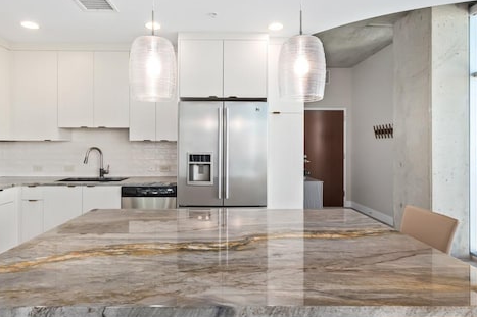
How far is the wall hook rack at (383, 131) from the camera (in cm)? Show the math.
Edge pixels: (373, 130), (393, 130)
Actual span ≈ 34.2 cm
Apparent span = 393 - 373 = 20 px
Focal length ≈ 350 px
Depth = focal length · actual span / apparent span = 350 · 34.2 / 20 = 598.5 cm
